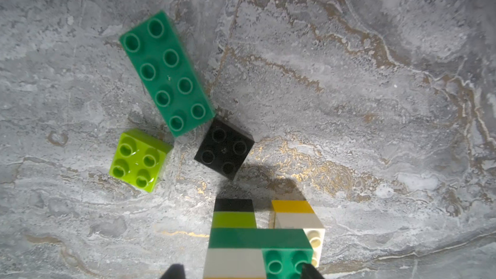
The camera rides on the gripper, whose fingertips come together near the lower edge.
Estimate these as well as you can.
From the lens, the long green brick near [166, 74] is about 0.125m away.
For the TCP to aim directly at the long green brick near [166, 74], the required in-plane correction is 0.047m left and 0.078m up.
